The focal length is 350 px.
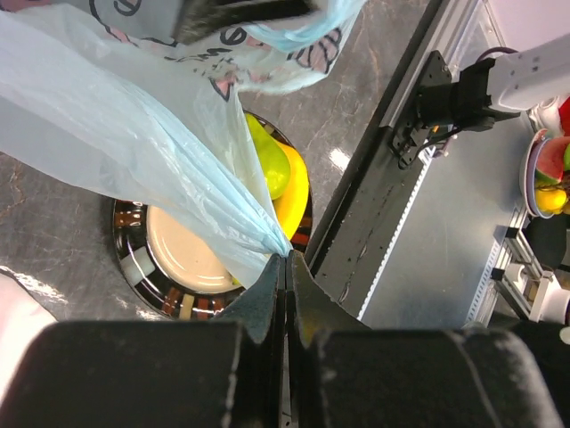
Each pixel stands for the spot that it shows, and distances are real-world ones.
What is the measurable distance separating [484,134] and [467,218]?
0.18 m

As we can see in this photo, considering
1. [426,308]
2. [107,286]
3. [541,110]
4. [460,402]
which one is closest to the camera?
[460,402]

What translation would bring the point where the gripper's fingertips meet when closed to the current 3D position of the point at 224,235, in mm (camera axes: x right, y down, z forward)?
(-26, -10, 0)

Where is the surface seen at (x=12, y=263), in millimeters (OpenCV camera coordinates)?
(-220, 38, 274)

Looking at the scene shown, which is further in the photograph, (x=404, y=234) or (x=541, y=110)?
(x=541, y=110)

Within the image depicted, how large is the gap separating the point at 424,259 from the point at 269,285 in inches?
23.14

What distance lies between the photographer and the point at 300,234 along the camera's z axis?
415 mm

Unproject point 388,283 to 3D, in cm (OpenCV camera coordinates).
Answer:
(16.3, 11.3, 57.5)

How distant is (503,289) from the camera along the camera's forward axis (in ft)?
2.73

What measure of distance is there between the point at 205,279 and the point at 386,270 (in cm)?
31.8

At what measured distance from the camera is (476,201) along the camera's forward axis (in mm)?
734

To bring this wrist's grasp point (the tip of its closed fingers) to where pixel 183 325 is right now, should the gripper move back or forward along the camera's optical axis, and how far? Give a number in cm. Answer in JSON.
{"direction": "back", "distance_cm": 11.6}

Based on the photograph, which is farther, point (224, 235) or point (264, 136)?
point (264, 136)

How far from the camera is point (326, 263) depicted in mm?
484

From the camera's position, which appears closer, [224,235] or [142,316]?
[224,235]

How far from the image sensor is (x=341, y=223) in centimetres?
49.4

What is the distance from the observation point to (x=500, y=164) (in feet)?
2.58

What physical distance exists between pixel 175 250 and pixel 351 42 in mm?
356

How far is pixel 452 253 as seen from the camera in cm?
69.5

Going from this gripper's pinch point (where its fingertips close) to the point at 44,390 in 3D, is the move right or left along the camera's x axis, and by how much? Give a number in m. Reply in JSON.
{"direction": "left", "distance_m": 0.019}

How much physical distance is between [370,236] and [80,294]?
385 mm

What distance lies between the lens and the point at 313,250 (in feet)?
1.57

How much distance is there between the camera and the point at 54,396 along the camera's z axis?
0.096 ft

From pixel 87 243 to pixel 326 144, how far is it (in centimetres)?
30.0

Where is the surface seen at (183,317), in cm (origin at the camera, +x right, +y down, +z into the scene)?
(-10.5, 10.0, 34.0)

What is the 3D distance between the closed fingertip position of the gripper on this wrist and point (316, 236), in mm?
331

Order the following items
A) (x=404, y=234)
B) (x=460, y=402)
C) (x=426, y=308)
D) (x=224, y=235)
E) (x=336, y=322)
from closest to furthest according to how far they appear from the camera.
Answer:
(x=460, y=402), (x=336, y=322), (x=224, y=235), (x=404, y=234), (x=426, y=308)
